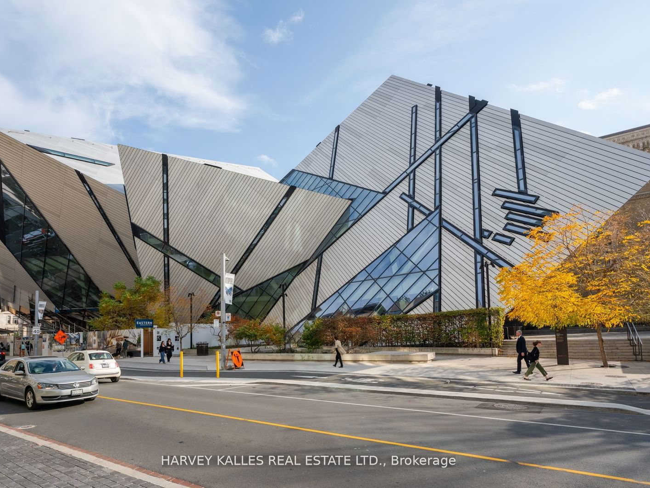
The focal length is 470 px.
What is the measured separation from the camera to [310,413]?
10729mm

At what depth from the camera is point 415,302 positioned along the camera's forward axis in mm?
30380

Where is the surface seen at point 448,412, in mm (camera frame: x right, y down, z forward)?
(2836, 3863, 10833)

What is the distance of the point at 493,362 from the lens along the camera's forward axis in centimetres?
2194

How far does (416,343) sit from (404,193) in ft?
46.9

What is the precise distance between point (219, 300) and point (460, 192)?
23529mm

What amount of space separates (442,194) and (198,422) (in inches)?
1132

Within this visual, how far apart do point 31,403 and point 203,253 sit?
101 feet

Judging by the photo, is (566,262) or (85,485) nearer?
(85,485)

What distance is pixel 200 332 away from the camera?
137 feet

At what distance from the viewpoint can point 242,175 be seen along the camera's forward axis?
39962 millimetres

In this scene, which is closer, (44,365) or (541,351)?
(44,365)

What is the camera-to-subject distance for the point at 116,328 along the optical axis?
142 ft

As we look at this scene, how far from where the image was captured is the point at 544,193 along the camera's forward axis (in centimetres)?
3002

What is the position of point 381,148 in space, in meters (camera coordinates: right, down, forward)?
(5.31, -9.06, 44.37)

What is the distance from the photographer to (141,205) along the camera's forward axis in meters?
42.7

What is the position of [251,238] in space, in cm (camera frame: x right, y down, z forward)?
(-653, -49, 4133)

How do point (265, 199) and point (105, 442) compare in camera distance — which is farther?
point (265, 199)

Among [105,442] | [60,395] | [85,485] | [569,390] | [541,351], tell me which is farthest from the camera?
[541,351]

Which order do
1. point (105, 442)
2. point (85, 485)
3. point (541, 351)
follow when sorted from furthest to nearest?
point (541, 351)
point (105, 442)
point (85, 485)

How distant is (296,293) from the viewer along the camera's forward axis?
40.0m

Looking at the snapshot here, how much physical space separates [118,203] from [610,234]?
39.1 meters

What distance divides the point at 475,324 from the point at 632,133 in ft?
141
